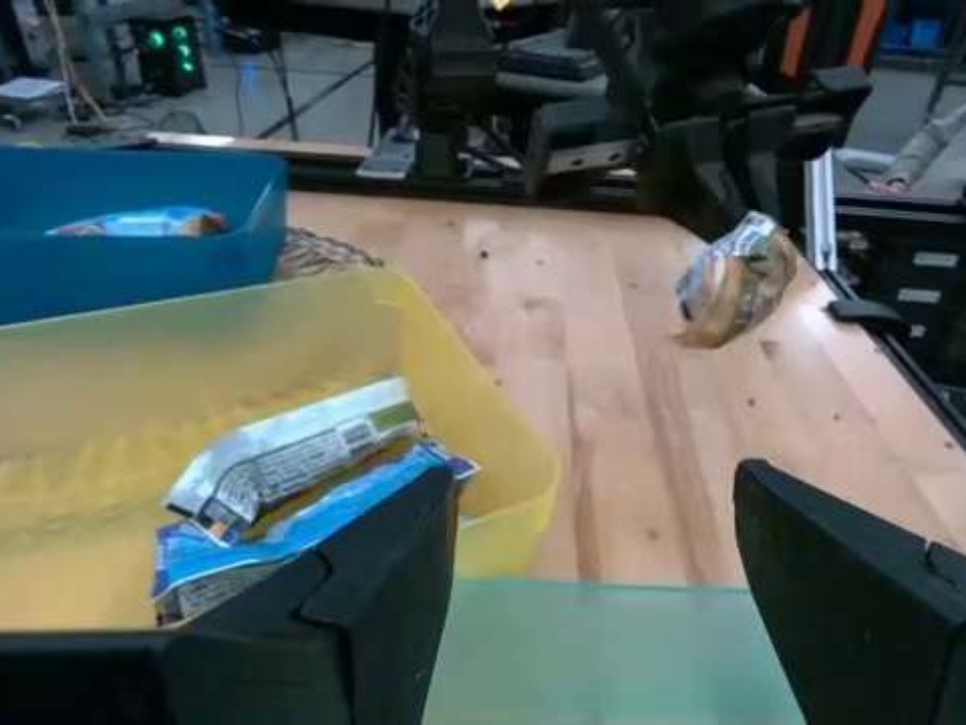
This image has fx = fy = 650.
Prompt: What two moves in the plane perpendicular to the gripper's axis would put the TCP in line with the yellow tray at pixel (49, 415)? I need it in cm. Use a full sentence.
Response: The in-plane displacement from the gripper axis to the yellow tray at pixel (49, 415) amounts to 24.4cm left and 7.3cm down.

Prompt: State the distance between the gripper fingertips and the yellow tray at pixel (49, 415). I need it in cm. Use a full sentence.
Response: Measured from the fingertips, the yellow tray at pixel (49, 415) is 31.6cm away.

